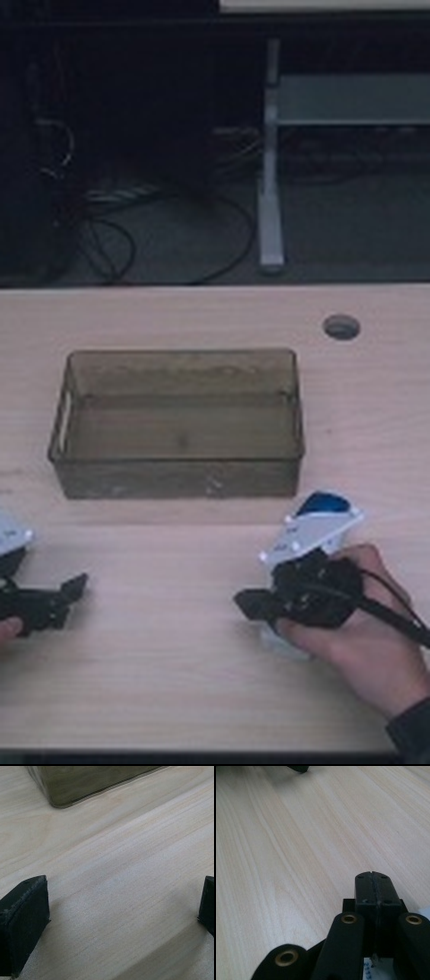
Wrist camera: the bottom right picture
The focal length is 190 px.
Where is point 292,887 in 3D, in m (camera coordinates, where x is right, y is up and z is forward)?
(-0.022, -0.011, 0.149)

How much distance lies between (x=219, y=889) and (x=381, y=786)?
16.4 cm

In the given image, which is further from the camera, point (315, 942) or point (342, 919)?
point (315, 942)

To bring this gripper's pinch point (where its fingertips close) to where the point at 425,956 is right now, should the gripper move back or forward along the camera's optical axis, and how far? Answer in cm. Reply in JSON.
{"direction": "back", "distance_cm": 6.1}

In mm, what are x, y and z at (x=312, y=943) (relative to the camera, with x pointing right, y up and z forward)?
(-6, -45, 126)

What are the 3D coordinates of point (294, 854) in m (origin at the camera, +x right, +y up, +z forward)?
(-0.023, 0.015, 0.163)

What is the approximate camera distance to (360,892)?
8.1cm

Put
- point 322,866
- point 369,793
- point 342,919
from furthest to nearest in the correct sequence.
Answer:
point 369,793 → point 322,866 → point 342,919

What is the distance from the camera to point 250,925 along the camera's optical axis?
14.6cm

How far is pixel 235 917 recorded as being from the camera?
15.2 centimetres

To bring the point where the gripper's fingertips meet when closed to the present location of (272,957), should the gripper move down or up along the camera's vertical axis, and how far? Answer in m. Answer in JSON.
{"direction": "down", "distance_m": 0.018}

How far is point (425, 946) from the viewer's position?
0.052 m

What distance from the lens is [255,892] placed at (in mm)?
157

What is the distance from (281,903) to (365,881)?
0.077m

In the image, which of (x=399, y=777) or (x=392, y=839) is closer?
(x=392, y=839)

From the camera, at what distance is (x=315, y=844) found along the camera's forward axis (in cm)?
16.2

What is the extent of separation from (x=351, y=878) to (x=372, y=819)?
0.185ft

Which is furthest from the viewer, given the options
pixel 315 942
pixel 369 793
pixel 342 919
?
pixel 369 793

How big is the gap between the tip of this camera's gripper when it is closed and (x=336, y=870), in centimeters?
3.9

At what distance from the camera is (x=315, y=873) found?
149mm

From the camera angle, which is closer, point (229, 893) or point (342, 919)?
point (342, 919)

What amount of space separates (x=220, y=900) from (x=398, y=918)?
14.3 centimetres

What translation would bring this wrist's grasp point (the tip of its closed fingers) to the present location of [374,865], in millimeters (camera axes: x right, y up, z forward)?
(12, 12, 28)

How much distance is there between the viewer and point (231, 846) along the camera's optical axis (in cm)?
18.8

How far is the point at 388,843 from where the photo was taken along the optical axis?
14.2cm

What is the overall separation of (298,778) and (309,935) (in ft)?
0.535

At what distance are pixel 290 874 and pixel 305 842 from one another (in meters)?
0.031
